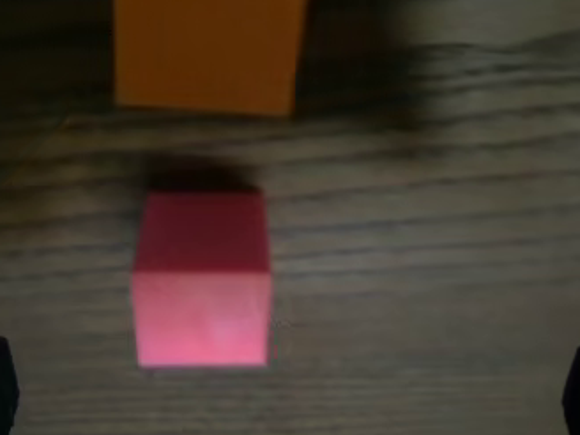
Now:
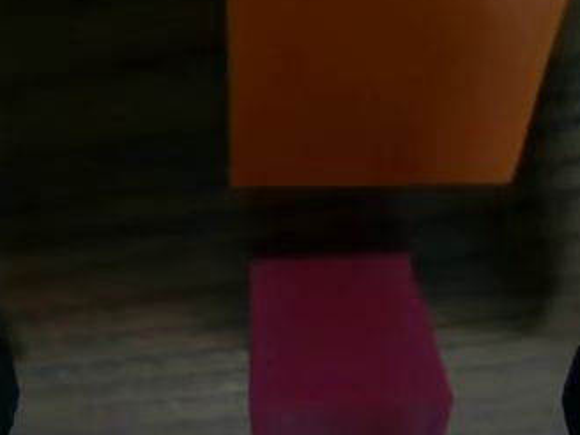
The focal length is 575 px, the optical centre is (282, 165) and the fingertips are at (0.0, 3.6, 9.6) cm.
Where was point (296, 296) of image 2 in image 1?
[175, 214]
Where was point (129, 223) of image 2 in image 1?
[57, 157]
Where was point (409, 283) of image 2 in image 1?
[257, 211]
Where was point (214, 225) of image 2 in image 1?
[119, 162]
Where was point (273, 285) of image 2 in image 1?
[160, 208]
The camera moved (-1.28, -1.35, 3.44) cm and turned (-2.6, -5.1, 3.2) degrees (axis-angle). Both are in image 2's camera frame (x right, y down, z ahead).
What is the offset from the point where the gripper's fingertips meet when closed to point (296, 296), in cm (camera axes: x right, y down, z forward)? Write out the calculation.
Same point in image 1: (175, 214)
Lens distortion: small
Without the rotation = (175, 214) rotated by (2.6, 5.1, -3.2) degrees = (230, 192)
Parallax in y = 192 - 296 = -104 px
Pixels from centre = 192 - 165 = 27 px
Depth = (focal length · move down - pixels from centre · move ahead) / parallax = (575 · (-1.35) - 27 · 3.44) / (-104) = (-776.25 - 92.88) / (-104) = -869.13 / (-104) = 8.4 cm
Right of the camera = (x - centre x) · depth / focal length = (296 - 282) · 8.4 / 575 = 0.2 cm
Down from the camera = (y - centre y) · depth / focal length = (296 - 165) · 8.4 / 575 = 1.9 cm
Offset = (right, down, depth) - fingertips = (0.2, 1.9, 8.4) - (0.0, 3.6, 9.6) = (0.2, -1.7, -1.2) cm
Between the fingers? no
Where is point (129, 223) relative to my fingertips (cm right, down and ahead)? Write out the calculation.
Same point in image 1: (57, 157)
Lens distortion: small
Without the rotation = (57, 157) rotated by (2.6, 5.1, -3.2) degrees = (113, 142)
Parallax in y = 142 - 223 = -81 px
Pixels from centre = 142 - 165 = -23 px
Depth = (focal length · move down - pixels from centre · move ahead) / parallax = (575 · (-1.35) - (-23) · 3.44) / (-81) = (-776.25 - (-79.12)) / (-81) = -697.13 / (-81) = 8.6 cm
Right of the camera = (x - centre x) · depth / focal length = (129 - 282) · 8.6 / 575 = -2.3 cm
Down from the camera = (y - centre y) · depth / focal length = (223 - 165) · 8.6 / 575 = 0.9 cm
Offset = (right, down, depth) - fingertips = (-2.3, 0.9, 8.6) - (0.0, 3.6, 9.6) = (-2.3, -2.7, -1.0) cm
Between the fingers? no
